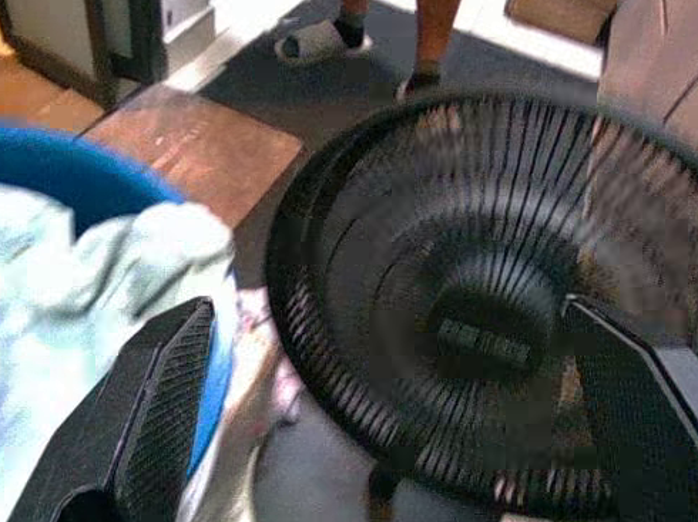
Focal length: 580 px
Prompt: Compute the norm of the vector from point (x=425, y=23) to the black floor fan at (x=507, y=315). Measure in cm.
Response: 96.9

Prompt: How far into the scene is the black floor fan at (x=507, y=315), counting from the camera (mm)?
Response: 377

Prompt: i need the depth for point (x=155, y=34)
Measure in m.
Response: 1.097

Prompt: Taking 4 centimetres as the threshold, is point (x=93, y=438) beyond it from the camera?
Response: Yes

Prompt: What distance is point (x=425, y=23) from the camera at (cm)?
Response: 118.7

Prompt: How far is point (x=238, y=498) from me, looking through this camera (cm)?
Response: 73.0

